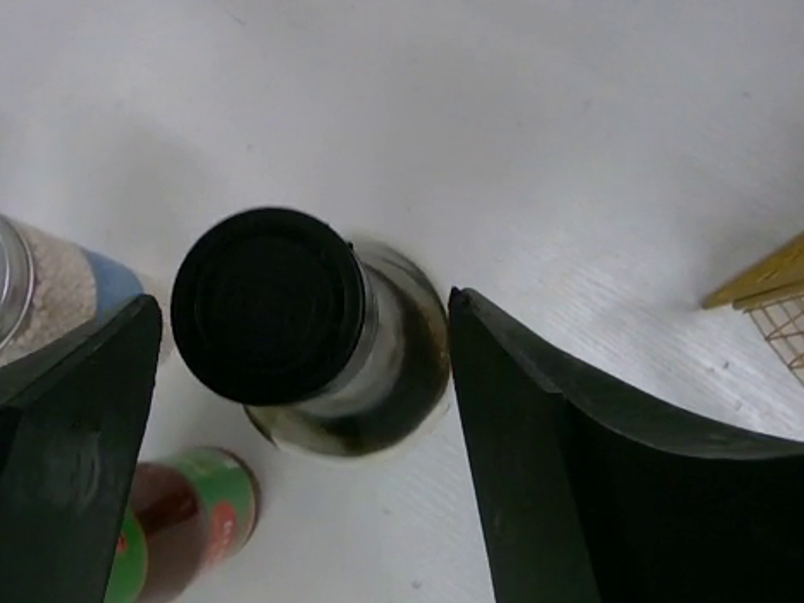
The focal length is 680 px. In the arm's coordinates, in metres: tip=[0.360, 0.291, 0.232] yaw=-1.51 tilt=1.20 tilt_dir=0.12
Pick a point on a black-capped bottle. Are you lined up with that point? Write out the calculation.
Black-capped bottle: pixel (269, 304)
Going straight down, the gripper lands at: (303, 306)
Offset right in the image ~ 0.004 m
Offset up in the image ~ -0.009 m
Image right, in the arm's axes = (cos(yaw), sin(yaw)) = (cos(-1.51), sin(-1.51)) = (0.061, -0.998)
Image up, in the arm's axes = (-sin(yaw), cos(yaw)) = (0.998, 0.061)
Move = offset right * image right + offset up * image up = 0.004 * (0.061, -0.998) + (-0.009) * (0.998, 0.061) = (-0.009, -0.005) m
Target = tip + move = (0.360, 0.291) + (-0.009, -0.005) = (0.351, 0.286) m
Length of the move = sqrt((-0.009)**2 + (-0.005)**2) = 0.010 m
Lined up (within 0.02 m)? 0.010 < 0.02, so yes
